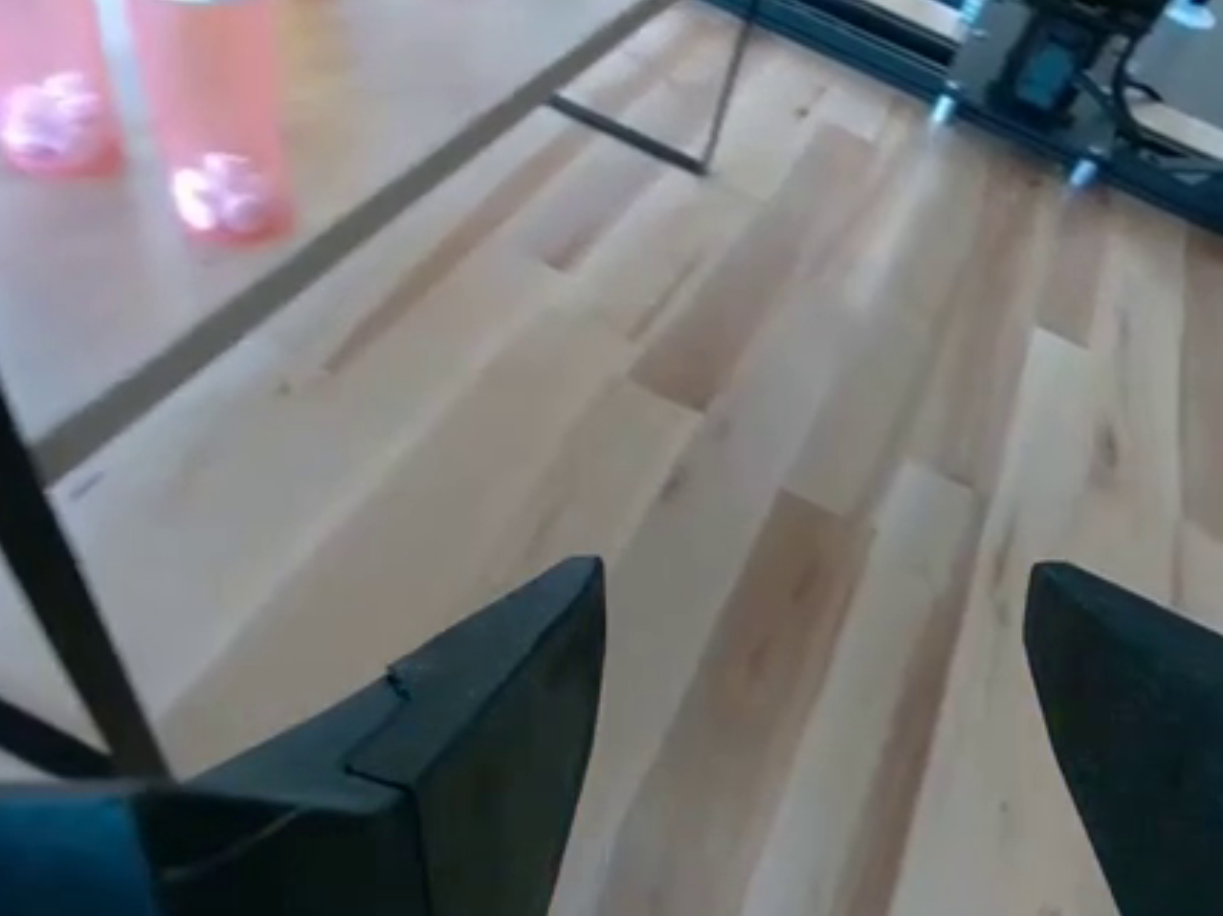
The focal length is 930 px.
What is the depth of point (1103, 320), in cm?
53.9
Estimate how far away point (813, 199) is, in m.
0.54
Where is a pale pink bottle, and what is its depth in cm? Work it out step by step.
Pixel: (211, 147)
Endpoints: (140, 84), (278, 74)
Apparent size = √((278 - 140)² + (84 - 74)²) = 138 px
Physical size ≈ 2.5 cm
Depth = focal length · physical size / apparent size = 930 · 2.5 / 138 = 16.8 cm
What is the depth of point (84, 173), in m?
0.20
